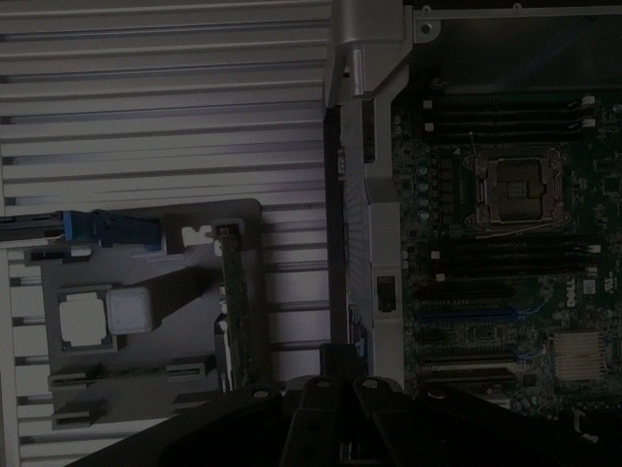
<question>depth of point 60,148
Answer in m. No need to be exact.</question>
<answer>0.38 m.</answer>
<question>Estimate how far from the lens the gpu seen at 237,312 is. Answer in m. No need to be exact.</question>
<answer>0.32 m.</answer>
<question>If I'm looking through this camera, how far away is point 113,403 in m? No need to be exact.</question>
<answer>0.37 m.</answer>
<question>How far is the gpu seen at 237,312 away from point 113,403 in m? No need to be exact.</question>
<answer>0.17 m.</answer>
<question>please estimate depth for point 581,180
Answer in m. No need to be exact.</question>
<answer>0.36 m.</answer>
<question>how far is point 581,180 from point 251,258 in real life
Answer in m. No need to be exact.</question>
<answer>0.32 m.</answer>
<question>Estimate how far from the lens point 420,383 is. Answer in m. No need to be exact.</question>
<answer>0.36 m.</answer>
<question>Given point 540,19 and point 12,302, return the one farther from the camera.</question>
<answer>Point 12,302.</answer>
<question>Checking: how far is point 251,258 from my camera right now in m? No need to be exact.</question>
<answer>0.37 m.</answer>
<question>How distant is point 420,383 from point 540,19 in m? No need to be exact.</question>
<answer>0.30 m.</answer>
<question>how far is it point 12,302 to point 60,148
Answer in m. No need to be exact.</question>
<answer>0.16 m.</answer>
